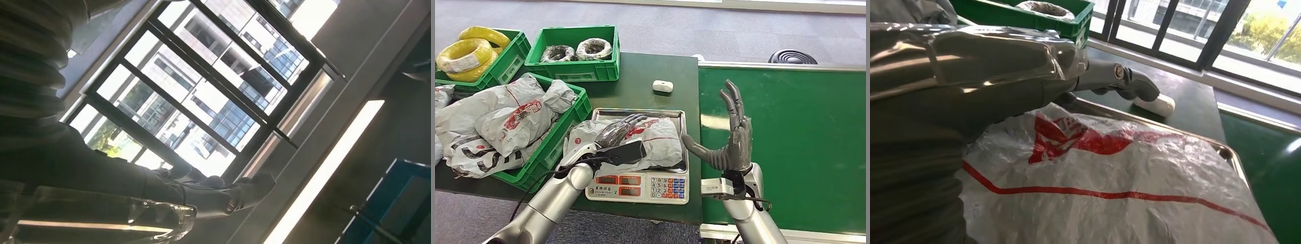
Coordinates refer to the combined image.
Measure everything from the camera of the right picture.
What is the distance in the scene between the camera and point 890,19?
228 mm

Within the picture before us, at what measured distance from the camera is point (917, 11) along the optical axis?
0.238 meters

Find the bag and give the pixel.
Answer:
(1113, 193)

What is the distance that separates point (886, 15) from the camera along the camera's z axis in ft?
0.739

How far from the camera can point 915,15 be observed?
0.239 m

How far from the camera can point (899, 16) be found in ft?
0.759
